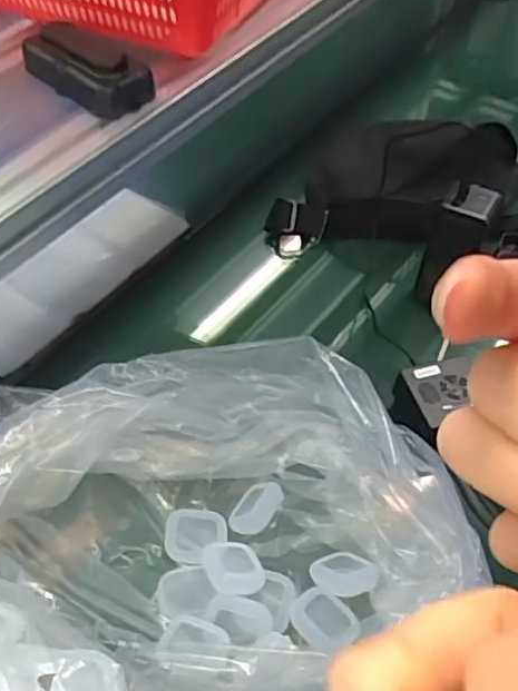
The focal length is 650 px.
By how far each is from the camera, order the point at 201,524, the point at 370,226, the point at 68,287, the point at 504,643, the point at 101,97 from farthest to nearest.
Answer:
the point at 370,226 > the point at 68,287 > the point at 201,524 > the point at 101,97 > the point at 504,643

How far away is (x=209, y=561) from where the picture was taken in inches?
20.90

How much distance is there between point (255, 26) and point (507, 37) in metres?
1.027

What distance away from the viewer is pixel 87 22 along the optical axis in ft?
1.768

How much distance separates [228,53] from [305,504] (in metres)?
0.377

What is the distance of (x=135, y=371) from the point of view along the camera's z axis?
0.577m

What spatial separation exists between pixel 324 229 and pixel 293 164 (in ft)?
0.658

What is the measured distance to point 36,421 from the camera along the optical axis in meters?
0.489

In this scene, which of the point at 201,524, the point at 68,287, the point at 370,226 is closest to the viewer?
the point at 201,524

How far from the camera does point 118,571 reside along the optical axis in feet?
1.837

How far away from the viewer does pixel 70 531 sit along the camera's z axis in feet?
1.876

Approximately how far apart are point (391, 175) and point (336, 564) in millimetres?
534

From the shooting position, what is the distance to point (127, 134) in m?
0.487

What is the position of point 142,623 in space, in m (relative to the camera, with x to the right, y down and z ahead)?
(-0.101, 0.241, 0.523)

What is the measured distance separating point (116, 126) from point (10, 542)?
0.354m

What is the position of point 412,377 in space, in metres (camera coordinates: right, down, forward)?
(0.151, 0.039, 0.663)

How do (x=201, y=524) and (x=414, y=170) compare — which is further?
(x=414, y=170)

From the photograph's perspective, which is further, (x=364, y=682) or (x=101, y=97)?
(x=101, y=97)

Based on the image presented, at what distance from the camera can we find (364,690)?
0.321ft

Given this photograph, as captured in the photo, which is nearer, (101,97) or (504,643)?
(504,643)

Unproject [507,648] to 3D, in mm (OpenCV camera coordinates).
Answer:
(35, 44, 91)

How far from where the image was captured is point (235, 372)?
58.8 cm

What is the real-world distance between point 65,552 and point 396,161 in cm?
64.9
